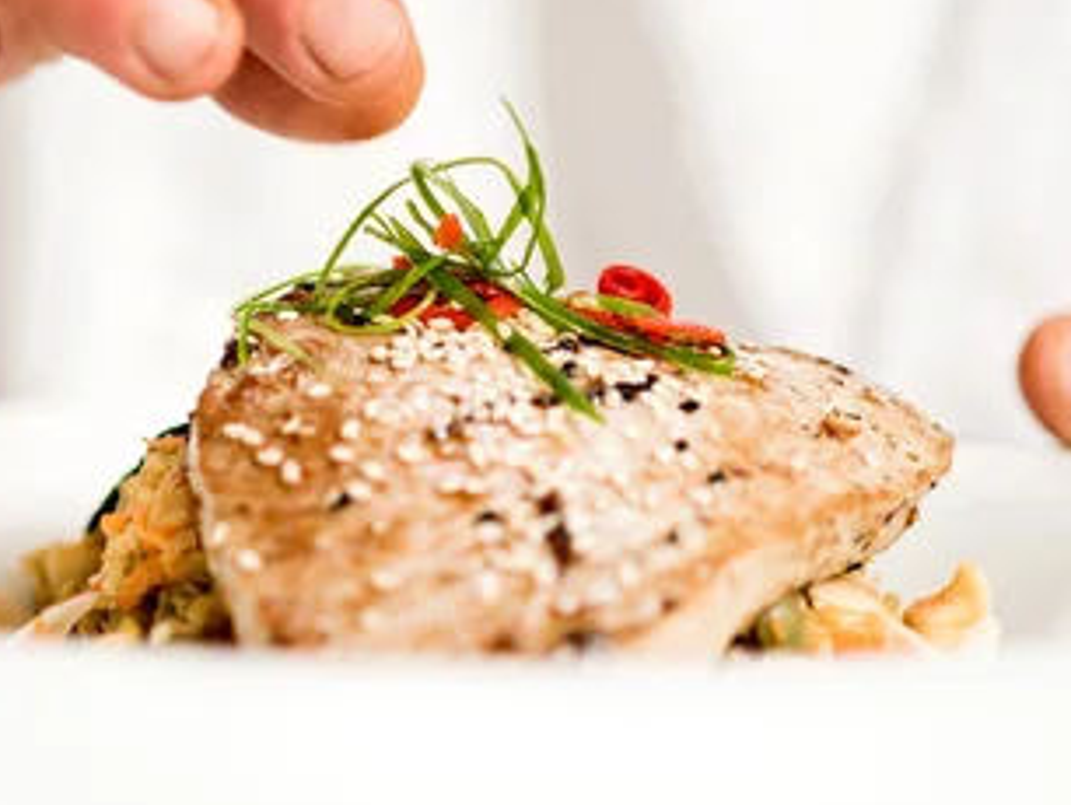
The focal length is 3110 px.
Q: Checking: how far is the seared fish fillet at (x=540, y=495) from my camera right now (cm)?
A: 43.7
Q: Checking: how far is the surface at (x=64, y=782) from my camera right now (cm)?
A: 34.5
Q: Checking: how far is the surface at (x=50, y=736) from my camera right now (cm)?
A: 34.8
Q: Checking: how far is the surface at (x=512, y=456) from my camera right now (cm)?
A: 44.4
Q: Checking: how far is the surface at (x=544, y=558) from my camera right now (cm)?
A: 42.7
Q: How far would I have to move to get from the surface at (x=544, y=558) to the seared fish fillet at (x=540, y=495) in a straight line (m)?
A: 0.013
